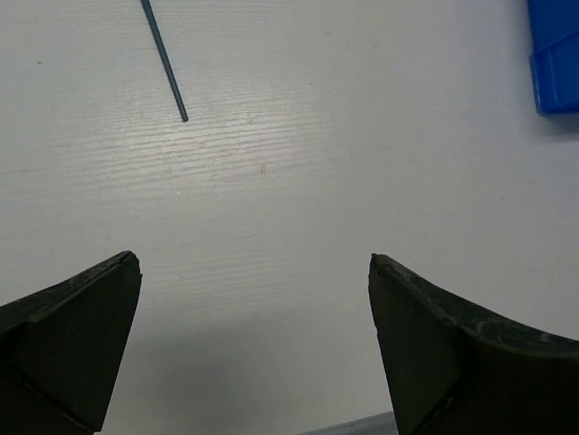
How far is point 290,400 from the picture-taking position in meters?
0.314

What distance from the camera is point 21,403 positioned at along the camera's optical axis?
3.05 inches

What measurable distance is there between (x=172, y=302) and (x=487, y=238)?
0.868 feet

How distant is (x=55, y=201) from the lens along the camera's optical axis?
10.87 inches

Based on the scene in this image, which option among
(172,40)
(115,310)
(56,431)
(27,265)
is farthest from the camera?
(172,40)

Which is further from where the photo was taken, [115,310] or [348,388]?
[348,388]

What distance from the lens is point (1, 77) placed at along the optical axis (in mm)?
269

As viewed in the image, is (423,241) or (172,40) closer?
(172,40)

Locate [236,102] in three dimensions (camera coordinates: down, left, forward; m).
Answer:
(-0.086, 0.040, 0.309)

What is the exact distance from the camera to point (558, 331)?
0.374m

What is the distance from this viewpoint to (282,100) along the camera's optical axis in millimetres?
318

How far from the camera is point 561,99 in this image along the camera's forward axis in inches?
13.92

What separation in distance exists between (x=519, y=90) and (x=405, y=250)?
0.586 ft

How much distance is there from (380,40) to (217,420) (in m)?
0.321

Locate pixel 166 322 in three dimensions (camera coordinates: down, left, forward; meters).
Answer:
(0.075, 0.089, 0.293)

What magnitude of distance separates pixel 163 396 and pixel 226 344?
57 mm

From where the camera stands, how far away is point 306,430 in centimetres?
31.6

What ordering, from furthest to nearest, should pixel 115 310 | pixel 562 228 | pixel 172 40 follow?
pixel 562 228 > pixel 172 40 > pixel 115 310

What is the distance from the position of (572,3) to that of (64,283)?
40.1 cm

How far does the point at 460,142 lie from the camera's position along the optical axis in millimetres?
355

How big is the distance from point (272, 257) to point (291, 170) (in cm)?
6.7

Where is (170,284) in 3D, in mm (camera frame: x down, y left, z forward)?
(48, 86, 294)

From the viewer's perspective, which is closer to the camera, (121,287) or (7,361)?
(7,361)
